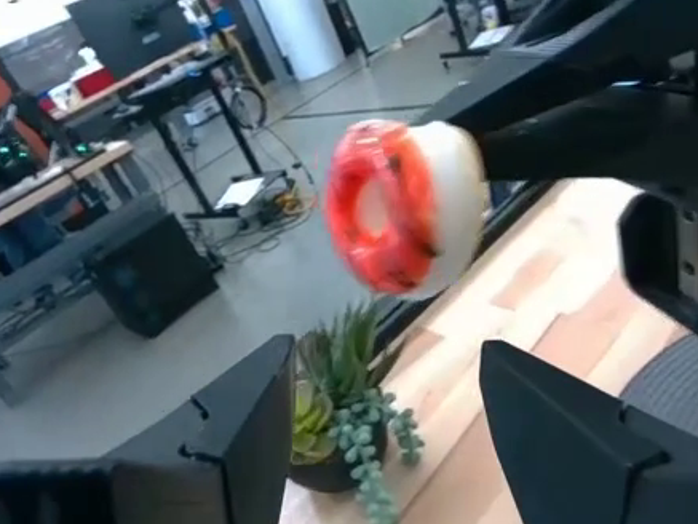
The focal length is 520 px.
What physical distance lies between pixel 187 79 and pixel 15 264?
1.349m

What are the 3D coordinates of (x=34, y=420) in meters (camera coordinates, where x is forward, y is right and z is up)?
(2.434, -1.502, -0.759)

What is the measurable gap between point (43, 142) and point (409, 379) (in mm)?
2888

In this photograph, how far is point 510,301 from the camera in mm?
501

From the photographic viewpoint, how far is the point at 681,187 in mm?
126

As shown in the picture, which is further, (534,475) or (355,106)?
(355,106)

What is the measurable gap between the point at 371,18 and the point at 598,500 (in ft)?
17.511

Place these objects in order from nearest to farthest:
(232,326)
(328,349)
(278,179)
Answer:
(328,349) < (232,326) < (278,179)

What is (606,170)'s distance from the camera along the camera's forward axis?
0.124 metres

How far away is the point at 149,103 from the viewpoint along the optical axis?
2.814 metres

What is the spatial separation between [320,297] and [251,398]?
7.544 ft

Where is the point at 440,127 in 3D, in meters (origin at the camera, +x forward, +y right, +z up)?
(0.115, 0.020, 0.030)

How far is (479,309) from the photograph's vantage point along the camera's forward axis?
510 mm

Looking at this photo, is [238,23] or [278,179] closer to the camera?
[278,179]

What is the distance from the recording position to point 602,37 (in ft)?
0.354

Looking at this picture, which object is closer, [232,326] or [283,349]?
[283,349]

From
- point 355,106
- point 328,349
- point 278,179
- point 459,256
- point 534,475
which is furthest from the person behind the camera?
point 355,106

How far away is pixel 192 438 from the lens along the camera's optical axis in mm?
63

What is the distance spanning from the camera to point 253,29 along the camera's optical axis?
16.122ft

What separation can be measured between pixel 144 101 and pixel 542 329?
281.6 centimetres

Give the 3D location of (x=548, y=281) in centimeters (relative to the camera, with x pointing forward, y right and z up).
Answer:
(50.1, 19.4, -1.9)

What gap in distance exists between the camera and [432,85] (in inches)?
153.23

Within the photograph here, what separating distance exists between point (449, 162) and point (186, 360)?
2.434 metres
